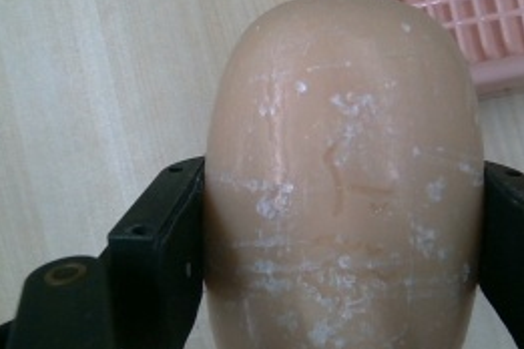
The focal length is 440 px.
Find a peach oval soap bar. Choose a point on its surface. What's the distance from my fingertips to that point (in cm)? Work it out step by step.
Where the fingertips would meet: pixel (328, 179), depth ≈ 11.2 cm
Peach oval soap bar: pixel (346, 163), depth ≈ 7.0 cm
Forward = object depth − fingertip depth = 7.0 − 11.2 = -4.2 cm
Right of the fingertips ≈ 0.0 cm
Down from the fingertips ≈ -0.5 cm
Total distance = √(forward² + right² + down²) = √((-4.2)² + 0.0² + (-0.5)²) = 4.2 cm
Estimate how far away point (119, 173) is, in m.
0.173
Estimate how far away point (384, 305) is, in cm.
7.1
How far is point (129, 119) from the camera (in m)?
0.175
